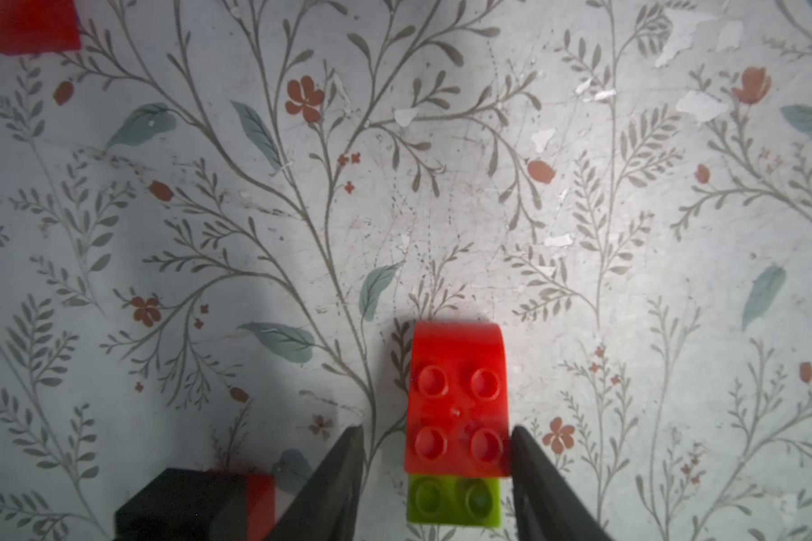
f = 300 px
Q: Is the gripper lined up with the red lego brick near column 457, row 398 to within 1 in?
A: yes
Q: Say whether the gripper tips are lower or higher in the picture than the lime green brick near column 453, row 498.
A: higher
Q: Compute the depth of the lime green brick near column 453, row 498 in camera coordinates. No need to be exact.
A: 4 in
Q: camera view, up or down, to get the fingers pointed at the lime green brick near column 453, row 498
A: down
